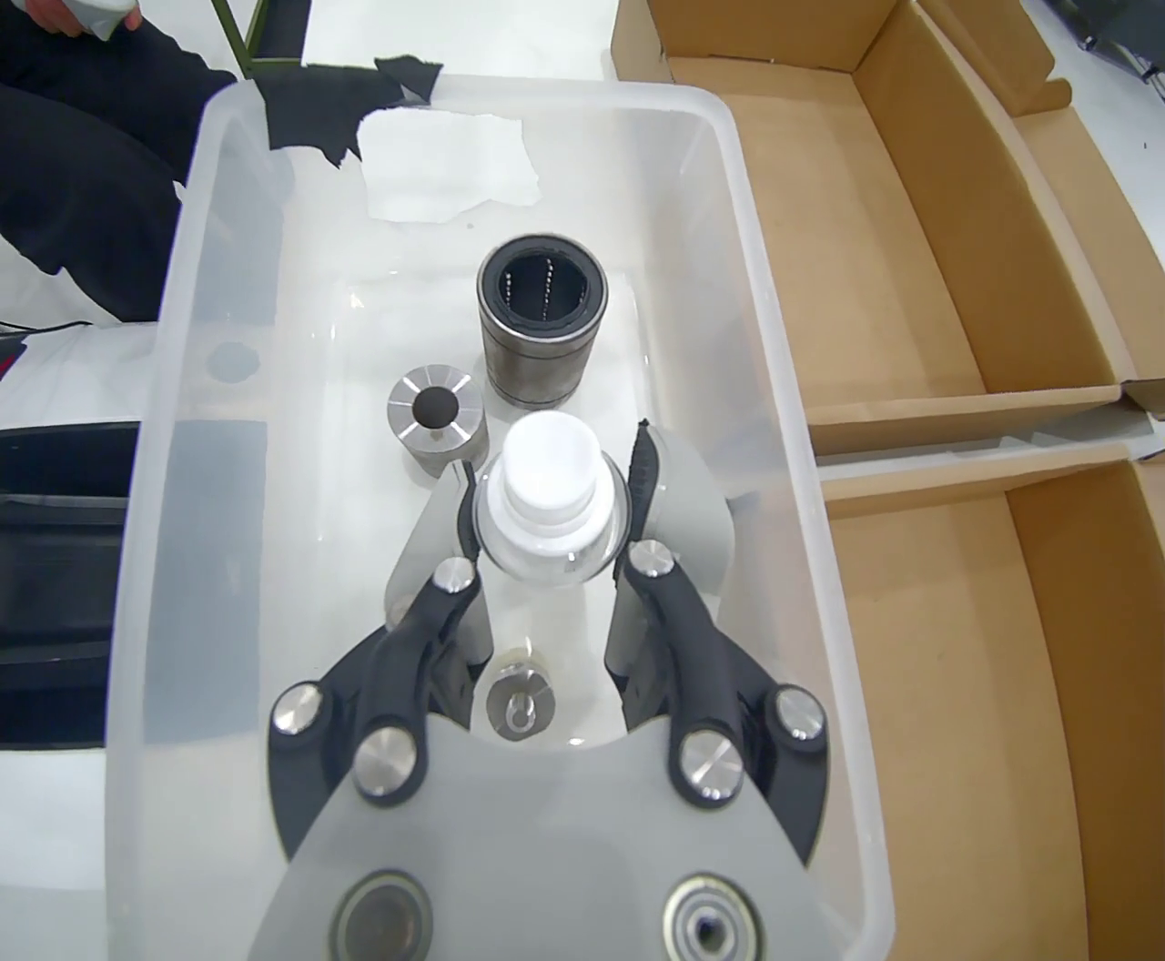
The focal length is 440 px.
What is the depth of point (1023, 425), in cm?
22.0
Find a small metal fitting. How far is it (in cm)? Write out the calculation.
Pixel: (518, 702)
Edge pixels: (503, 668), (536, 733)
Size in pixels = sqrt((536 - 503)**2 + (733 - 668)**2) = 73 px
True size ~ 2.5 cm
Distance from the camera = focal length * true size / size in pixels = 440 * 2.5 / 73 = 15.1 cm
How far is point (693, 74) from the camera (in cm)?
30.0
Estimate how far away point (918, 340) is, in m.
0.261
